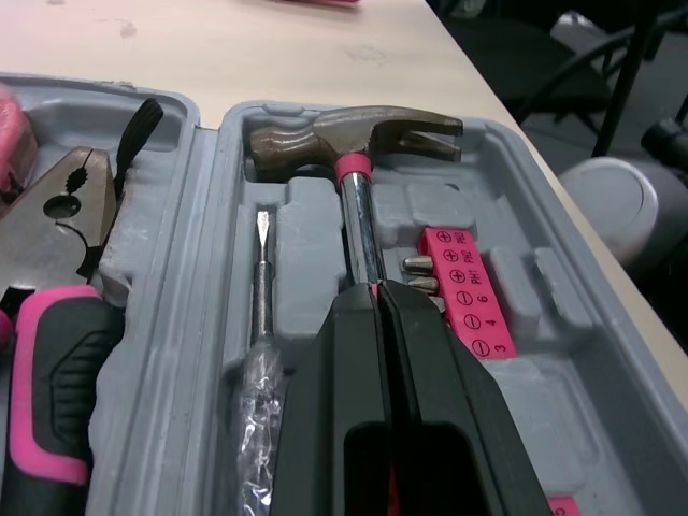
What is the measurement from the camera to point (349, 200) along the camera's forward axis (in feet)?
0.437

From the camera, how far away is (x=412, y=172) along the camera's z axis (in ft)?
0.547

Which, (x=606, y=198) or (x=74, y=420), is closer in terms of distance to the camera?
(x=74, y=420)

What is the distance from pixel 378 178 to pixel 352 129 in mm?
21

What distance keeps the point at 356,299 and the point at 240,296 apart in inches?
1.19

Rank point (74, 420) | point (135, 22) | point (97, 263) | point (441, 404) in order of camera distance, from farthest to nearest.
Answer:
point (135, 22)
point (97, 263)
point (74, 420)
point (441, 404)

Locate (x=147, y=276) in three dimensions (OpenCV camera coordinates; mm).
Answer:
(-49, 5, 105)

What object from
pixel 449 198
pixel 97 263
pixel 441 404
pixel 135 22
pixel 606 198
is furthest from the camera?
pixel 606 198

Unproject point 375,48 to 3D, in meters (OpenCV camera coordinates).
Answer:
(0.018, -0.122, 0.246)

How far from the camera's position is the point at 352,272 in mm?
119

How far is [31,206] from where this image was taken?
11.6 cm

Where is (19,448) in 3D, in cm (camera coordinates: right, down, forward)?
(-6.0, 3.5, 7.8)

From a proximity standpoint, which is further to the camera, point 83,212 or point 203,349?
point 83,212

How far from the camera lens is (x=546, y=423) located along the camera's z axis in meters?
0.093

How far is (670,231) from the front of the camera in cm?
26.8

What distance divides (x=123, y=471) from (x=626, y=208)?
0.310 m

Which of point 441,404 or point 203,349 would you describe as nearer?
point 441,404

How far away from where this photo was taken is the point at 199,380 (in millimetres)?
88

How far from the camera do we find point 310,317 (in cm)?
10.5

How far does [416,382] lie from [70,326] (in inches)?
3.03

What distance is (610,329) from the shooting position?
0.114 meters

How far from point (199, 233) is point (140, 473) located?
6.1cm

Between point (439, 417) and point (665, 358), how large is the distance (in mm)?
109
